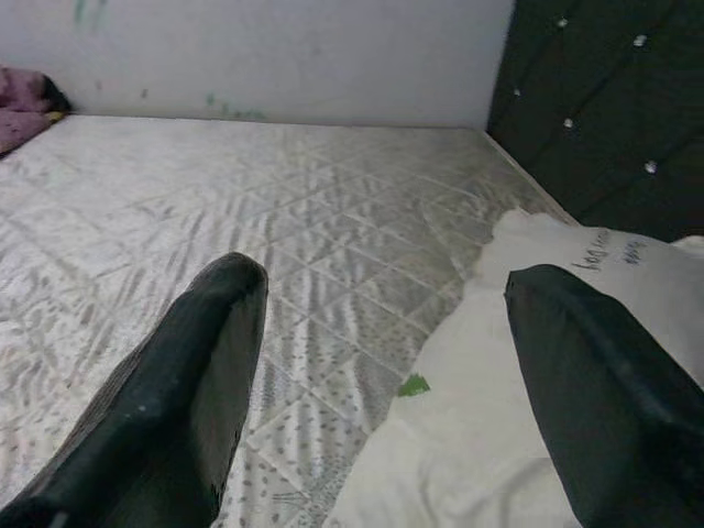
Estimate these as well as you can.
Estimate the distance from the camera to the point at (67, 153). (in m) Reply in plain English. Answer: Its depth is about 1.041 m.
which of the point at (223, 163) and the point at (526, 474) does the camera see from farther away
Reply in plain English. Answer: The point at (223, 163) is the more distant one.
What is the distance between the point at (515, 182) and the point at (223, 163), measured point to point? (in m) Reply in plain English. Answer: 0.687 m or so.
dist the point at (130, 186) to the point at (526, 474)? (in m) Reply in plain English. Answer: Approximately 0.894 m.
